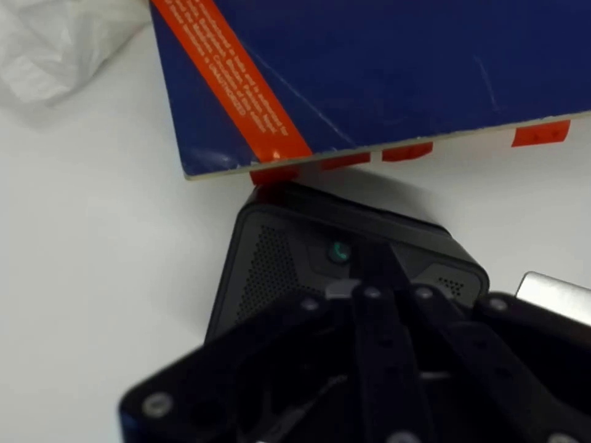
The green phone symbol near (338, 251) has a depth from the camera of 22.0 cm.
In the depth comparison of the spot at pixel (84, 28) and the spot at pixel (63, 277), the closer one is the spot at pixel (84, 28).
A string stretched from the green phone symbol near (338, 251) to the spot at pixel (190, 378) would measure 13.6 cm.
The z-distance from the camera to the spot at pixel (157, 117) is 26.7 cm.
The spot at pixel (149, 219) lies at roughly 28.2 cm from the camera.
